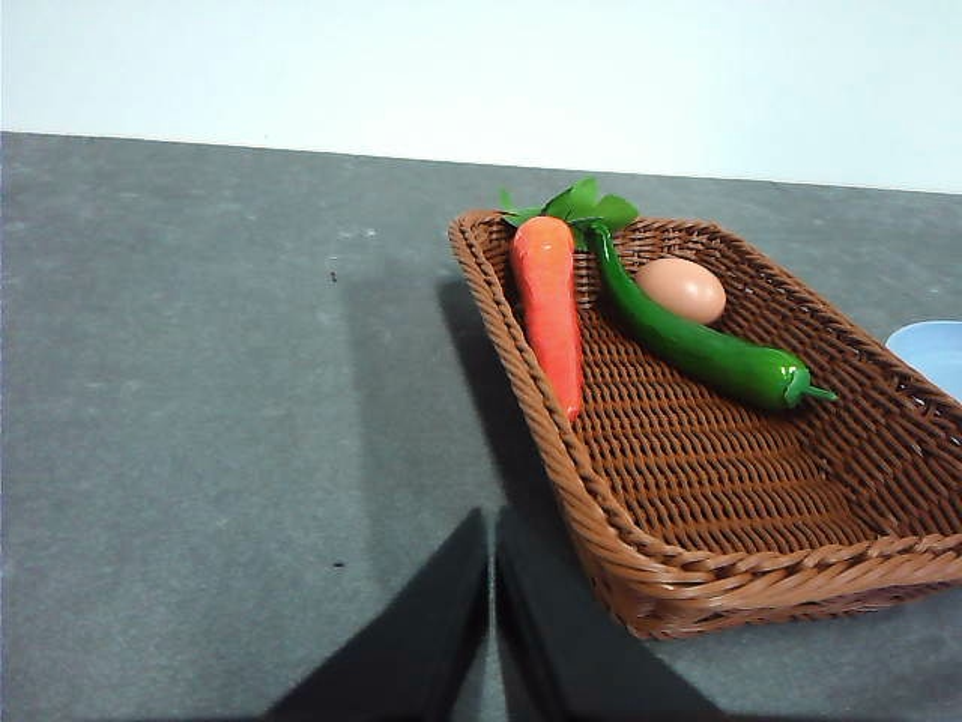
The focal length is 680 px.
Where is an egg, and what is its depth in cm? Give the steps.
Location: (680, 291)
Opposite edges: (642, 267), (723, 307)
Apparent size = √((723 - 642)² + (307 - 267)²) = 90 px
Real size ≈ 5.6 cm
Distance from the camera = focal length × real size / apparent size = 680 × 5.6 / 90 = 42.3 cm
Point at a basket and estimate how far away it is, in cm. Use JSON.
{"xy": [723, 572], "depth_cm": 19.9}
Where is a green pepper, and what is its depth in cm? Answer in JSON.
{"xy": [692, 337], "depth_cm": 38.3}
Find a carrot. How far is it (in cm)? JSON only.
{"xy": [549, 309], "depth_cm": 36.2}
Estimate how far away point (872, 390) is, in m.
0.331
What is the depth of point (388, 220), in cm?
56.3
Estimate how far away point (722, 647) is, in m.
0.255
